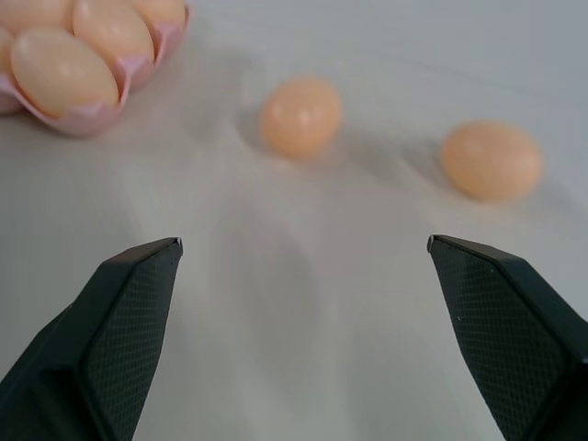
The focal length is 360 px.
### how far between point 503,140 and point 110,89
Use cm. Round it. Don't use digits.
nineteen centimetres

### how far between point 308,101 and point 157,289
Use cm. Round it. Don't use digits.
twelve centimetres

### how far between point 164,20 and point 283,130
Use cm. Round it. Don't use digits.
ten centimetres

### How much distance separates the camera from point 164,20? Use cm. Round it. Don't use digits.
twenty centimetres

